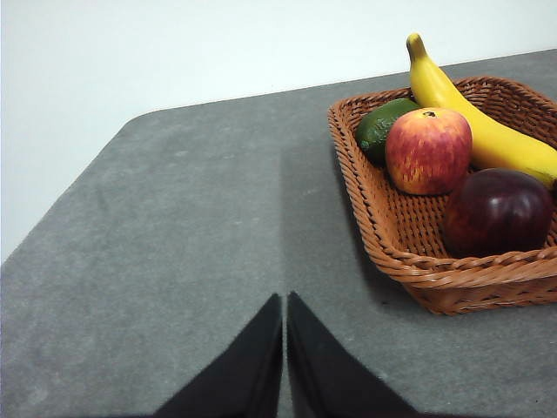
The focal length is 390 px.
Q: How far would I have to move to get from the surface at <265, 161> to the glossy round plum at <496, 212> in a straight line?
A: 29.1 centimeters
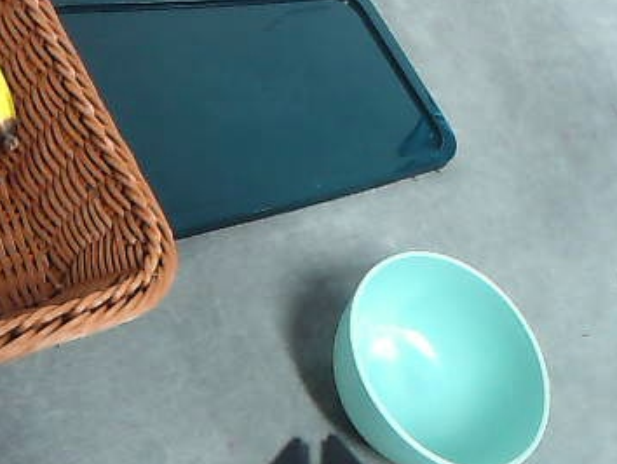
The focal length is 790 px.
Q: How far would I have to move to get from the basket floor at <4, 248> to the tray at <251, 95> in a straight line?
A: 19.5 centimeters
